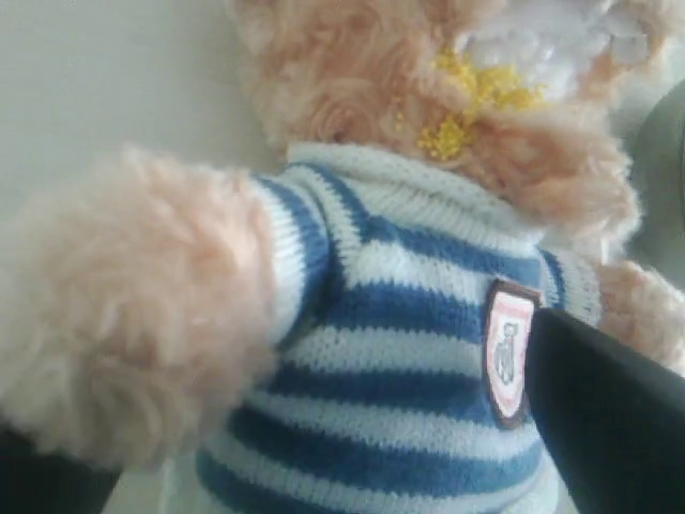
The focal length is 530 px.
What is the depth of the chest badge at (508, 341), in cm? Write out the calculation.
Real size ≈ 3.4 cm
Opposite edges: (498, 419), (516, 283)
Size in pixels = sqrt((516 - 498)^2 + (419 - 283)^2) = 137 px
Depth = focal length * real size / size in pixels = 530 * 3.4 / 137 = 13.2 cm
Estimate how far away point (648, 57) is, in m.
0.154
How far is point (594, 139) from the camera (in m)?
0.129
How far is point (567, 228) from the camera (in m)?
0.134
